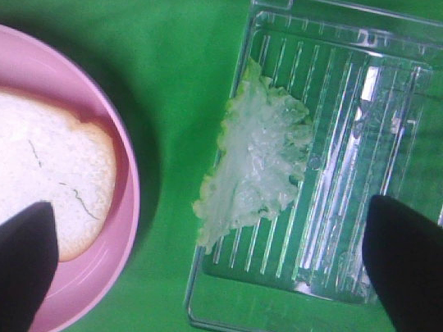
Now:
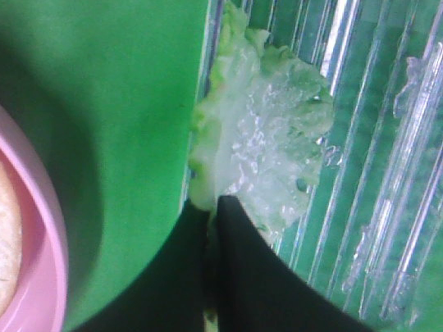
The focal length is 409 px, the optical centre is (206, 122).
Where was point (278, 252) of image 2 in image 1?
[275, 227]
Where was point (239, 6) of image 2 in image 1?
[256, 61]
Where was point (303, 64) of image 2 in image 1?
[293, 99]
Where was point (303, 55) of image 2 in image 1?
[294, 93]
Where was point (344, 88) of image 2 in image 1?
[321, 117]
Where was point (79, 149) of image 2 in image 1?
[151, 143]
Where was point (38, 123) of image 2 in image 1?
[129, 124]
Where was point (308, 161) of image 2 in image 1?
[296, 162]
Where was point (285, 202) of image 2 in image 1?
[281, 190]
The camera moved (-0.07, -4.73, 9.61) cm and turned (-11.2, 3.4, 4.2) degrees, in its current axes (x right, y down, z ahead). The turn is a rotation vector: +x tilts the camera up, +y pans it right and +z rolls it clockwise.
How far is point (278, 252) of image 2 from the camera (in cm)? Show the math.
In image 1: (275, 227)
Lens distortion: small
With the camera's turn undone = (275, 227) rotated by (11.2, -3.4, -4.2) degrees = (253, 140)
Parallax in y = 140 - 252 = -112 px
Pixels from centre = 140 - 122 = 18 px
Depth = (focal length × move down - pixels from centre × move ahead) / parallax = (409 × (-4.73) - 18 × 9.61) / (-112) = (-1934.57 - 172.98) / (-112) = -2107.55 / (-112) = 18.8 cm
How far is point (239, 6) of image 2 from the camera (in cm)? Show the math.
In image 1: (256, 61)
Lens distortion: small
With the camera's turn undone = (256, 61) rotated by (11.2, -3.4, -4.2) degrees = (226, -27)
Parallax in y = -27 - 6 = -33 px
Pixels from centre = -27 - 122 = -149 px
Depth = (focal length × move down - pixels from centre × move ahead) / parallax = (409 × (-4.73) - (-149) × 9.61) / (-33) = (-1934.57 - (-1431.89)) / (-33) = -502.68 / (-33) = 15.2 cm
